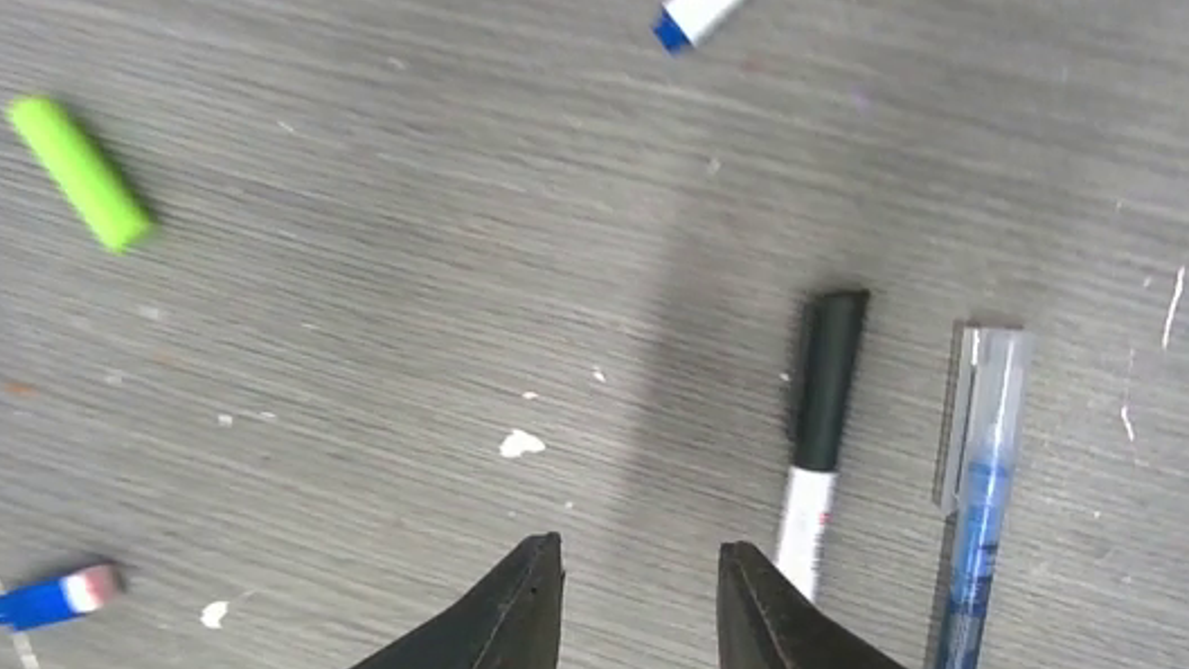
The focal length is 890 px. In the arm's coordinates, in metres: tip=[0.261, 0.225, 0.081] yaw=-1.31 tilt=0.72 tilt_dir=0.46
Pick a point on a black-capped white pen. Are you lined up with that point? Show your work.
Black-capped white pen: at (816, 431)
Spot straight below the gripper: (690, 476)
Gap right in the image: about 0.029 m
Gap up in the image: about 0.013 m
Image right, in the arm's axes = (cos(yaw), sin(yaw)) = (cos(-1.31), sin(-1.31)) = (0.258, -0.966)
Image up, in the arm's axes = (-sin(yaw), cos(yaw)) = (0.966, 0.258)
Move = gap right * image right + gap up * image up = 0.029 * (0.258, -0.966) + 0.013 * (0.966, 0.258) = (0.020, -0.025) m
Goal = tip + move = (0.261, 0.225) + (0.020, -0.025) = (0.281, 0.200) m
Length of the move = sqrt(0.020^2 + (-0.025)^2) = 0.032 m
Lined up (within 0.02 m)? 0.032 >= 0.02, so no
